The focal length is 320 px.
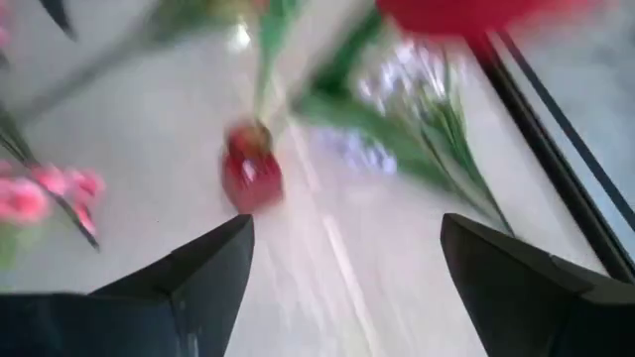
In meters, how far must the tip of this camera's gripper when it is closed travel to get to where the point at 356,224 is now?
0.256

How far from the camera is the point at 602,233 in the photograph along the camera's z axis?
0.401 meters

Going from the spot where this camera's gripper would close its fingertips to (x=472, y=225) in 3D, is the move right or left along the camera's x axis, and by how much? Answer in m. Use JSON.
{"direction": "right", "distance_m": 0.035}

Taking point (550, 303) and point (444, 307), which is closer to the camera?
point (550, 303)

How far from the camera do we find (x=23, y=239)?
30.5 cm

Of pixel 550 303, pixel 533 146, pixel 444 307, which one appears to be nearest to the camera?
pixel 550 303

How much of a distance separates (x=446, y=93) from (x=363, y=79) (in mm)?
117

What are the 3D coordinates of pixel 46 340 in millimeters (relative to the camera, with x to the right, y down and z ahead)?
(-30, 18, 35)

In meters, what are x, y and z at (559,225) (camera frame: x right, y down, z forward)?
(0.305, 0.060, 0.399)

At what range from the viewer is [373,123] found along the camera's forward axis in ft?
1.257

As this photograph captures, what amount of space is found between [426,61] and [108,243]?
1.511ft

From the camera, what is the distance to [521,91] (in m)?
0.467

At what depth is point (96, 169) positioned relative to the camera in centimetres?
34.3

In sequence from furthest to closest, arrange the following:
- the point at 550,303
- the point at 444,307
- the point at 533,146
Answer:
the point at 533,146 > the point at 444,307 > the point at 550,303

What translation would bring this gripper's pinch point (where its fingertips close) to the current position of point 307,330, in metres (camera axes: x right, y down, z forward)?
(-0.020, 0.129, 0.200)

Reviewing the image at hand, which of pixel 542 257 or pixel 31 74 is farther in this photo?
pixel 31 74

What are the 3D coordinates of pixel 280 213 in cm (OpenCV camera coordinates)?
(-4.0, 3.9, 35.3)

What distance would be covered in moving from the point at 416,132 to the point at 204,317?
0.379 meters

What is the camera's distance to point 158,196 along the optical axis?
1.117 feet

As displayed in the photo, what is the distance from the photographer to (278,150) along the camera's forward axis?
0.384m

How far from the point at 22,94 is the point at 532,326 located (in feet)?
1.648

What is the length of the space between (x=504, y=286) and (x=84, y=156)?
0.406 metres

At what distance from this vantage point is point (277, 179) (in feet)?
1.016

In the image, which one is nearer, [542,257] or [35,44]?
[542,257]

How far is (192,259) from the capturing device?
0.071 meters

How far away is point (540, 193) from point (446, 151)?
135 millimetres

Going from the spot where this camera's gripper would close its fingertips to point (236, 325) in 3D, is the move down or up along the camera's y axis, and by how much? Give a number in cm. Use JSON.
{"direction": "down", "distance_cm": 12.1}
